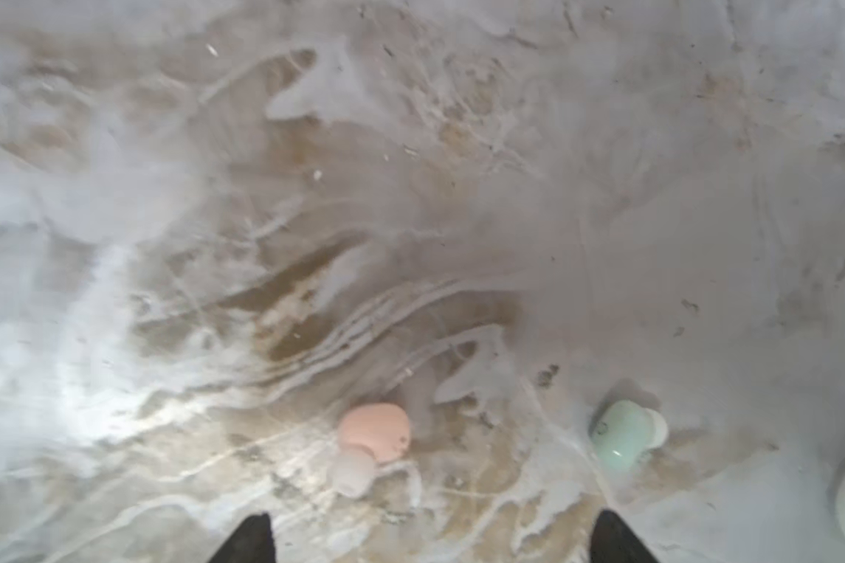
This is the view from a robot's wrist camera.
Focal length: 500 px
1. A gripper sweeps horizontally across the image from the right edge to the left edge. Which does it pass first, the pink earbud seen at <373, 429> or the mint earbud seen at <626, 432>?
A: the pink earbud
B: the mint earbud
B: the mint earbud
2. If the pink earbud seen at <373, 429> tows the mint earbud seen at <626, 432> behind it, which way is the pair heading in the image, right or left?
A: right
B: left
B: left
